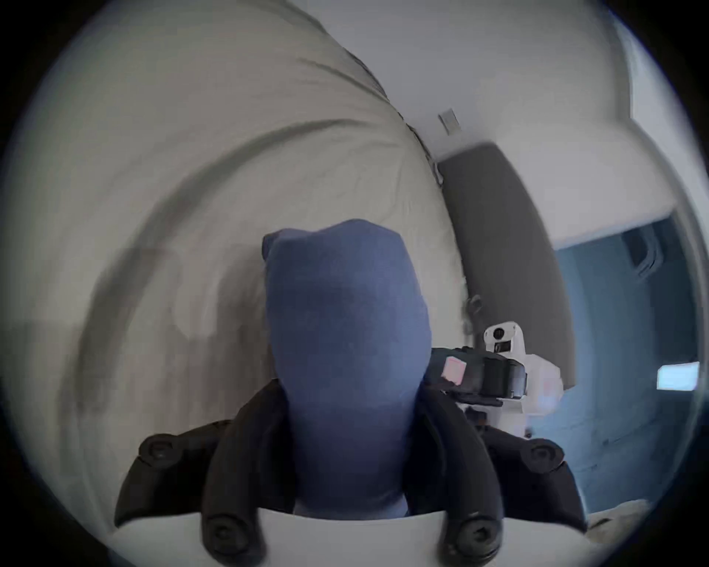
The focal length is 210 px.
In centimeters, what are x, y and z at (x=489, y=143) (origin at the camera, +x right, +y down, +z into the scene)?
(91.7, -95.6, 101.9)

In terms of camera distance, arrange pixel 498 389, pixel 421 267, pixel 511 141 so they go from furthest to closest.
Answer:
pixel 511 141 > pixel 421 267 > pixel 498 389

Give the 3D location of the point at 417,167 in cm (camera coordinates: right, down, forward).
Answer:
(22.7, -42.4, 66.5)

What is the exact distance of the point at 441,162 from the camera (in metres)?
1.226

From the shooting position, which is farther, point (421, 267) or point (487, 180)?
point (487, 180)

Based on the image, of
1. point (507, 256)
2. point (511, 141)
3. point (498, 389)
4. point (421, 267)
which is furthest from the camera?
point (511, 141)

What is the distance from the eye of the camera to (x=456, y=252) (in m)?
0.949

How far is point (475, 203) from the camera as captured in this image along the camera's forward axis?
99.0 centimetres

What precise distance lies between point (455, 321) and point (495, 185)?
0.883m

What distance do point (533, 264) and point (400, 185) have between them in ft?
2.562

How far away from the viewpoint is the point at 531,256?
73.0cm

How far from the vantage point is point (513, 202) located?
33.27 inches

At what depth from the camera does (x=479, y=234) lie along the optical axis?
93.3 centimetres

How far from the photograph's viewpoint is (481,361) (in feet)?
0.479

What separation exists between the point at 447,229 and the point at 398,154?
50.5 cm

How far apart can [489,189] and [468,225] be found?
276mm

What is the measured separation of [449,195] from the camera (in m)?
1.114

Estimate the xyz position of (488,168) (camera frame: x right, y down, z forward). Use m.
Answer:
(0.819, -0.714, 0.989)

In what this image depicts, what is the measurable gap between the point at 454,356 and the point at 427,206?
57.6cm

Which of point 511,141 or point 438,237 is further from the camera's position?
point 511,141

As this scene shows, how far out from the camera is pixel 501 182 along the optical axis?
2.999ft

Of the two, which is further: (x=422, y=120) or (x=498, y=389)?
(x=422, y=120)

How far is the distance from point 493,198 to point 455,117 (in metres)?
0.582
